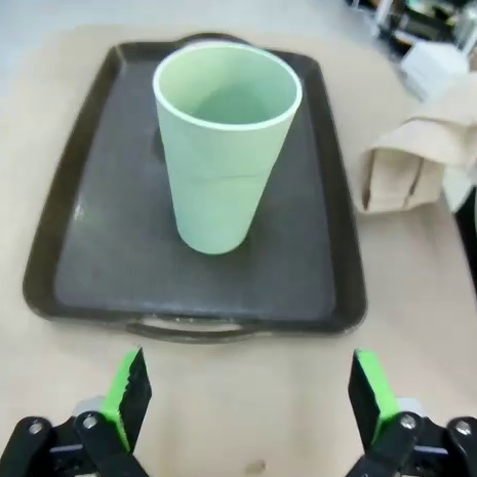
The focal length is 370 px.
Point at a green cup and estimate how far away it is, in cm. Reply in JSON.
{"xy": [227, 142], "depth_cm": 19.1}
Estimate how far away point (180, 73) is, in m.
0.218
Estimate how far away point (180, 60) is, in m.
0.212
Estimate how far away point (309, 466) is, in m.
0.246
